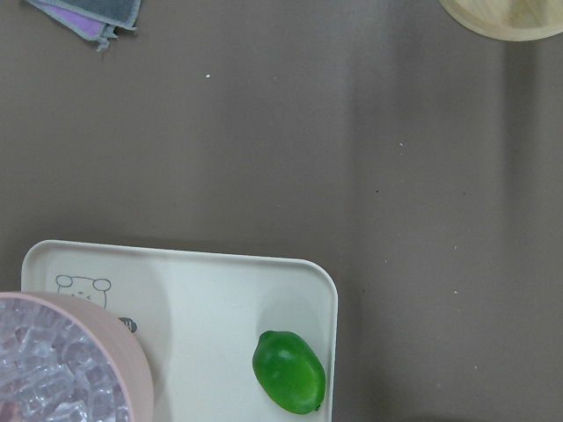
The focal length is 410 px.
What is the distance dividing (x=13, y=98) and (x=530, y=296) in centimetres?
50.4

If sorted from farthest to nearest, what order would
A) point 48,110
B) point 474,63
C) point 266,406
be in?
point 48,110 > point 266,406 > point 474,63

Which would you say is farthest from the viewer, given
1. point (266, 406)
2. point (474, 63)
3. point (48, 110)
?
point (48, 110)

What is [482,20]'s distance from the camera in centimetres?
31.5

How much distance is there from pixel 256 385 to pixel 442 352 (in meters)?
0.163

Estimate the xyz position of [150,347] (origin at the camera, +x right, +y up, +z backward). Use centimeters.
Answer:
(-12.4, -13.0, -38.2)

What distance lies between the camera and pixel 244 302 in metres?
0.363

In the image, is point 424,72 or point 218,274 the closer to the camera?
point 424,72

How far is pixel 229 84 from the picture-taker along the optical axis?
1.187 ft

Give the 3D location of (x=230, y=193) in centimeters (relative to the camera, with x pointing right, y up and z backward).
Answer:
(-4.6, 1.4, -36.5)

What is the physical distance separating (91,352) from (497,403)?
0.328 metres

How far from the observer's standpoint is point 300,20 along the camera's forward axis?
0.348 metres

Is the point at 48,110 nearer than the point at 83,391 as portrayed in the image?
No

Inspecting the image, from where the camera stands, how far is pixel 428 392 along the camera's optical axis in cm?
33.9

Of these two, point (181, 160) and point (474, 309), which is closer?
point (474, 309)

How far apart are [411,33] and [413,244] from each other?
173 millimetres

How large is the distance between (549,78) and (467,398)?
264 millimetres

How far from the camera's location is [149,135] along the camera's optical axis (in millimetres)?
377

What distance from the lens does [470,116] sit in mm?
326

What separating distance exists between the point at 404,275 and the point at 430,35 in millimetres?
198

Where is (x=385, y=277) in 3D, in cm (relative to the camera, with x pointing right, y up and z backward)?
(8.7, -5.7, -34.3)

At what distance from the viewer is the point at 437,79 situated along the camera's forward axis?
33.0 centimetres

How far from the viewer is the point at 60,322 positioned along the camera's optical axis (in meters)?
0.311
